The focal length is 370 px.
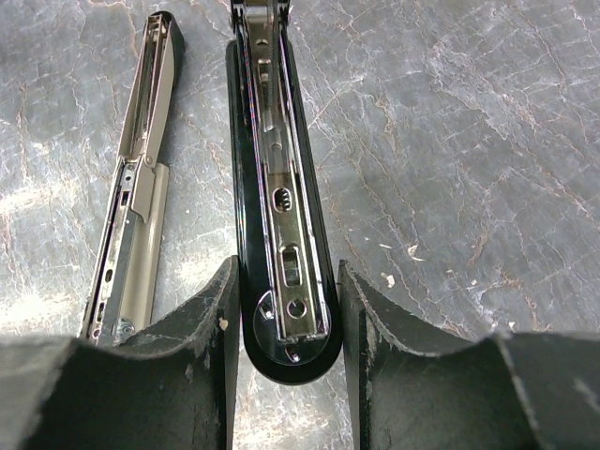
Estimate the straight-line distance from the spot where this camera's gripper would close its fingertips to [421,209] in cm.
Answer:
13.5

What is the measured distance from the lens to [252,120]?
0.469 feet

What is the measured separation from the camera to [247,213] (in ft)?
0.433

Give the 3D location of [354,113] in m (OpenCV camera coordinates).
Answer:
(0.043, -0.086, 0.280)

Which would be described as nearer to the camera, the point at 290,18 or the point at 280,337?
the point at 280,337

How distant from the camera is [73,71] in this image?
1.127 ft

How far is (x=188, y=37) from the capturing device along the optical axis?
0.333 meters

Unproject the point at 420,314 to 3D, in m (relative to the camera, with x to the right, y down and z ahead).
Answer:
(0.076, 0.056, 0.229)

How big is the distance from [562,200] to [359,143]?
13.9cm

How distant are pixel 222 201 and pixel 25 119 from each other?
219mm

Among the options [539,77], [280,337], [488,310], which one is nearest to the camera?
[280,337]

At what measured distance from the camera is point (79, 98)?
0.332 m

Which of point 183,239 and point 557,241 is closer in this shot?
point 557,241

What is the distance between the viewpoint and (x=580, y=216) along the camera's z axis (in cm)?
23.1

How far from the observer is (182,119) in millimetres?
305

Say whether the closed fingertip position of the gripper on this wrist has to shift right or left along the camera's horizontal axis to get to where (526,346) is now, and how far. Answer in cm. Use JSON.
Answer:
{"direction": "right", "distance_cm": 2.4}

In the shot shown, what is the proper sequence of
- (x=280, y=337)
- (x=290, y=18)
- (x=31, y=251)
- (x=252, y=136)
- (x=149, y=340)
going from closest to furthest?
(x=149, y=340) < (x=280, y=337) < (x=252, y=136) < (x=31, y=251) < (x=290, y=18)

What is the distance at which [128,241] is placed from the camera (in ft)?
0.829

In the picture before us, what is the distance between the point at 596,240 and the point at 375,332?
0.222 meters

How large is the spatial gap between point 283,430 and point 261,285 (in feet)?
0.486

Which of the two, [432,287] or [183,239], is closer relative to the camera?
[432,287]

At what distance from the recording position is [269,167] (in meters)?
0.136

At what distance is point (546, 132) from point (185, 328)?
276mm

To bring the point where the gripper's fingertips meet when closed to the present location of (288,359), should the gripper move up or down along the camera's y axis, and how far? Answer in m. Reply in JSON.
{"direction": "down", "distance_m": 0.024}

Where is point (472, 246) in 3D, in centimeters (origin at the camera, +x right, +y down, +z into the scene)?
(11.3, 1.3, 23.7)

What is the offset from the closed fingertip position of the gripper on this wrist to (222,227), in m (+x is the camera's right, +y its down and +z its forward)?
(-0.053, -0.017, 0.120)

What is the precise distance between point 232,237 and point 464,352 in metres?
0.239
